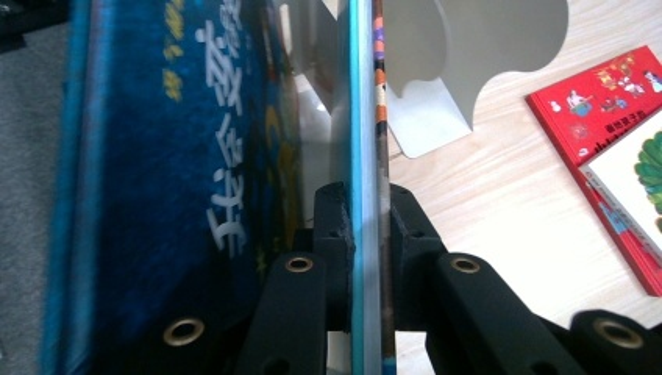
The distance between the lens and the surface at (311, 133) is 36.9 cm.
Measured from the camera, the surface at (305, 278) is 6.9 cm away.
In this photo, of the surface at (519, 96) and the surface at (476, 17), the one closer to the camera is the surface at (476, 17).
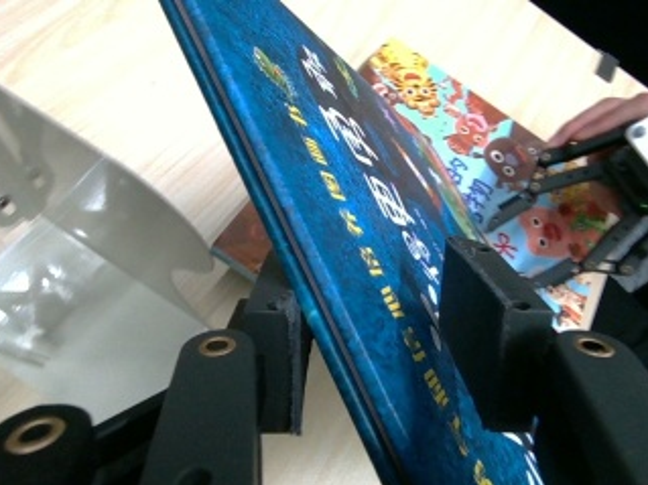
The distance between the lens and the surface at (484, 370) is 8.0 cm.
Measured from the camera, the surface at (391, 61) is 39.1 cm away.
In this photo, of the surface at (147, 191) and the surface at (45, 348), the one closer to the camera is the surface at (147, 191).
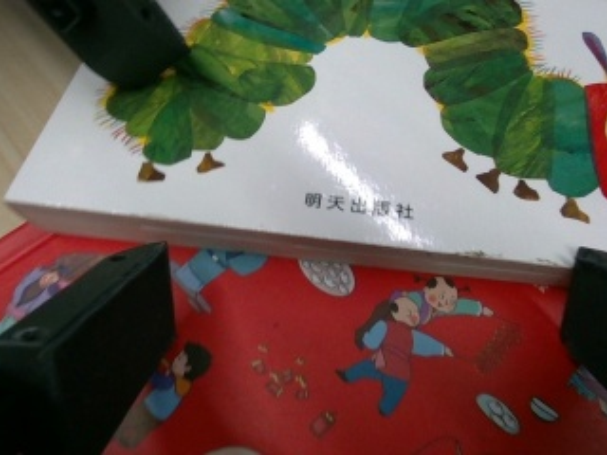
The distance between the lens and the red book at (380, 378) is 9.1 cm.
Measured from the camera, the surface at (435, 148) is 10.3 cm away.
